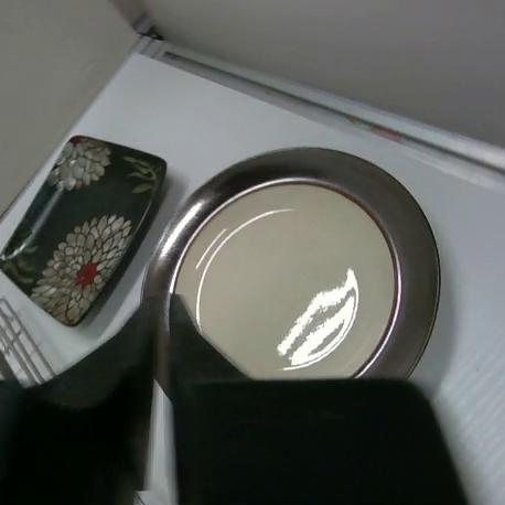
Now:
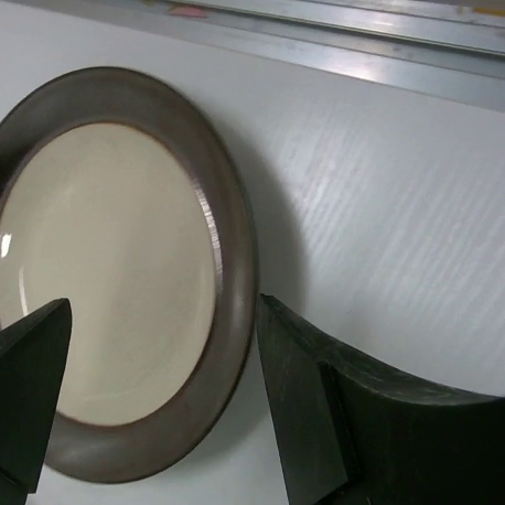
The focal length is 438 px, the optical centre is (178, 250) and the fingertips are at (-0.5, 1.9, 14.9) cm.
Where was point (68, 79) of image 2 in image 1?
[300, 151]
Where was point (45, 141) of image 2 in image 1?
[263, 186]
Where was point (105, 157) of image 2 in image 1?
[308, 209]
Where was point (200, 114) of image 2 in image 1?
[413, 199]
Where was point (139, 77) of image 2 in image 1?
[362, 162]
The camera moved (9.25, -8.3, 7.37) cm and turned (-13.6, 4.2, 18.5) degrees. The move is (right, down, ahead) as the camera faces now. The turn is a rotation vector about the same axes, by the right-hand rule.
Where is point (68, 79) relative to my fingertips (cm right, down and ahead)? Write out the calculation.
Match in image 1: (300, 151)
Lens distortion: small
Corrected for the turn = (300, 151) rotated by (13.6, -4.2, -18.5) degrees = (218, 5)
Shift in x = 218 - 68 = 150 px
Pixels from centre = 218 - 178 = 40 px
Depth = (focal length · move right - pixels from centre · move ahead) / shift = (438 · 9.25 - 40 · 7.37) / 150 = (4051.5 - 294.8) / 150 = 3756.7 / 150 = 25.0 cm
Right of the camera = (x - centre x) · depth / focal length = (68 - 178) · 25.0 / 438 = -6.3 cm
Down from the camera = (y - centre y) · depth / focal length = (79 - 250) · 25.0 / 438 = -9.8 cm
From the fingertips = (right, down, depth) - fingertips = (-6.3, -9.8, 25.0) - (-0.5, 1.9, 14.9) = (-5.8, -11.7, 10.1) cm
If I closed now, would that point be between the fingertips? no
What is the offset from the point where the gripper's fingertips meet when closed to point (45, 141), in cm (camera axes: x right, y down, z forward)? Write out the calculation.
Match in image 1: (263, 186)
Lens distortion: small
Corrected for the turn = (263, 186) rotated by (13.6, -4.2, -18.5) degrees = (192, 56)
Shift in x = 192 - 45 = 147 px
Pixels from centre = 192 - 178 = 14 px
Depth = (focal length · move right - pixels from centre · move ahead) / shift = (438 · 9.25 - 14 · 7.37) / 147 = (4051.5 - 103.18) / 147 = 3948.32 / 147 = 26.9 cm
Right of the camera = (x - centre x) · depth / focal length = (45 - 178) · 26.9 / 438 = -8.2 cm
Down from the camera = (y - centre y) · depth / focal length = (141 - 250) · 26.9 / 438 = -6.7 cm
From the fingertips = (right, down, depth) - fingertips = (-8.2, -6.7, 26.9) - (-0.5, 1.9, 14.9) = (-7.7, -8.6, 12.0) cm
If I closed now, would that point be between the fingertips? no
